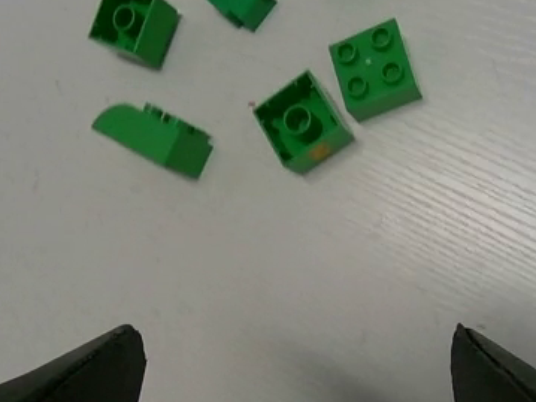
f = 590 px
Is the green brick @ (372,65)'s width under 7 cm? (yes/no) Yes
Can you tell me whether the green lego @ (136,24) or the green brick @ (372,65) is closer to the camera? The closer one is the green brick.
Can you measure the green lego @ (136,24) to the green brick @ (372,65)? I get 12.6 cm.
